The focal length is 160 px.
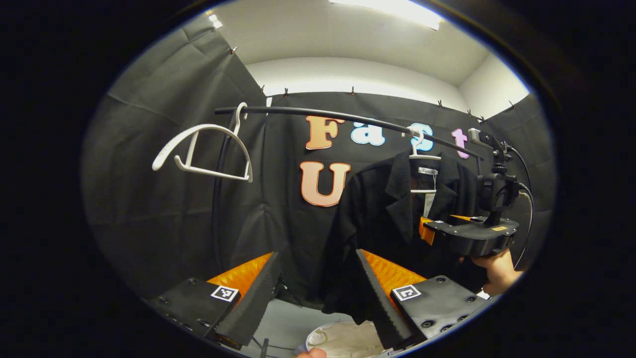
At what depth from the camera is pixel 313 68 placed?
1.400m

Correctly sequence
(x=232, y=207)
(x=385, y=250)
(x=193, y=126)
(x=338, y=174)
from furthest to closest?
(x=338, y=174) → (x=232, y=207) → (x=193, y=126) → (x=385, y=250)

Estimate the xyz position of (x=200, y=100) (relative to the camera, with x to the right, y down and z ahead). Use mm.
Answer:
(-500, -390, 456)

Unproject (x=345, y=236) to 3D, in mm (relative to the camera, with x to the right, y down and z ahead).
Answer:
(77, 174, 409)

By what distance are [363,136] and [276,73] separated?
4.731 ft

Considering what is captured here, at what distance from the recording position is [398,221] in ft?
1.021

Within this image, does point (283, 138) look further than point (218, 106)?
Yes

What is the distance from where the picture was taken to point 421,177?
0.354 m

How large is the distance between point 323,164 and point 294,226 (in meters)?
0.516

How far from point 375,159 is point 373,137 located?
18.3 centimetres

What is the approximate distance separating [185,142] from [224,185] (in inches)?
14.08

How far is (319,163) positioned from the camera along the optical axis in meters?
1.037

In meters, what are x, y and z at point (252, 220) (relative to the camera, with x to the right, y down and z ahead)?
(-0.422, 0.290, 0.945)

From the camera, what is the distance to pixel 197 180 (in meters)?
0.535

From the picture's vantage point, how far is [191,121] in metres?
0.443

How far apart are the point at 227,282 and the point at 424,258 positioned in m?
0.399

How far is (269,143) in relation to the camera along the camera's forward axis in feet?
3.684

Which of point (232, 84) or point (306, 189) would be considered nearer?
point (232, 84)

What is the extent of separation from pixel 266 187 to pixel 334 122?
719mm

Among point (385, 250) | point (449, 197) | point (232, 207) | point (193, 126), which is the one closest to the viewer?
point (449, 197)

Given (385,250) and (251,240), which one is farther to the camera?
(251,240)

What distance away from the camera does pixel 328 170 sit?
1022 mm

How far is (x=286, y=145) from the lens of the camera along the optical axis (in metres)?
1.137
